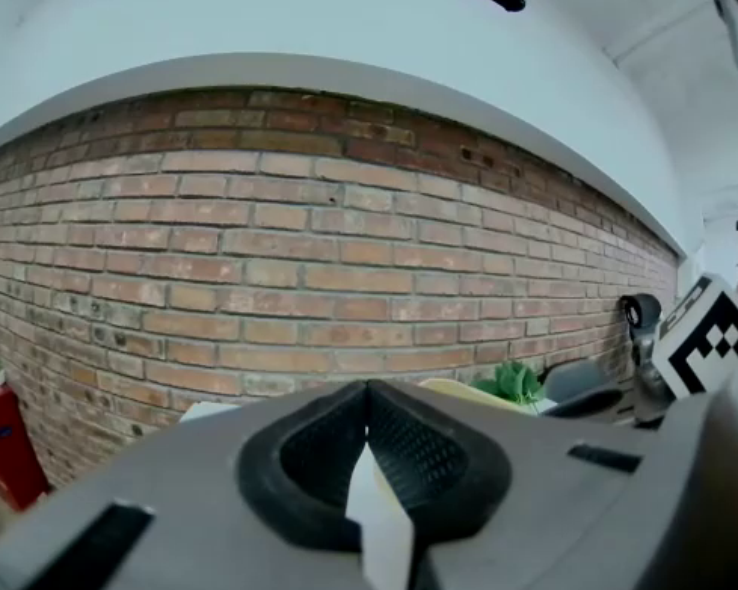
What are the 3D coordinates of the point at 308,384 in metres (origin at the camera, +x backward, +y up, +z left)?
(-0.454, -0.187, 0.124)

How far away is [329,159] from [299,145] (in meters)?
0.07

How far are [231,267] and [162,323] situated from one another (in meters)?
0.20

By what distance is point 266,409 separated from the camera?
7.9 centimetres

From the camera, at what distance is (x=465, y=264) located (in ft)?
1.71

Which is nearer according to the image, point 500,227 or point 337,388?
point 337,388

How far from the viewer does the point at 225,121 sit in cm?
36.9

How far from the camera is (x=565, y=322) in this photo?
0.63m

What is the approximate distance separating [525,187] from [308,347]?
736mm

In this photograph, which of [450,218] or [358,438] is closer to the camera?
[358,438]

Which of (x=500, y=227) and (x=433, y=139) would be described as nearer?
(x=433, y=139)

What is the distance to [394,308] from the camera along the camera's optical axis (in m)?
0.48

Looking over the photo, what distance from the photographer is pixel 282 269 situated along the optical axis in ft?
1.41

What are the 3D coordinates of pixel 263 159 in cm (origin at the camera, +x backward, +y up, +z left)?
(-40.0, 28.1, 22.2)

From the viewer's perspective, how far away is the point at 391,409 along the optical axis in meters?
0.09

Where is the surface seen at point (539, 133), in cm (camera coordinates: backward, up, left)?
(-41.7, 40.1, -44.1)

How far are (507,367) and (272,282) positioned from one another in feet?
1.77

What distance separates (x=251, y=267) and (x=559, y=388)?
2.844ft

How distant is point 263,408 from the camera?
0.08 metres

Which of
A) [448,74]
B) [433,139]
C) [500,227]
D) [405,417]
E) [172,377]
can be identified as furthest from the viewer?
[500,227]

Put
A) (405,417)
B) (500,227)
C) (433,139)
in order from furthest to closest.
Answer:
(500,227) > (433,139) > (405,417)

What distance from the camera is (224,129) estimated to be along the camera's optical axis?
1.216ft

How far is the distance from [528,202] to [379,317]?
1.837ft
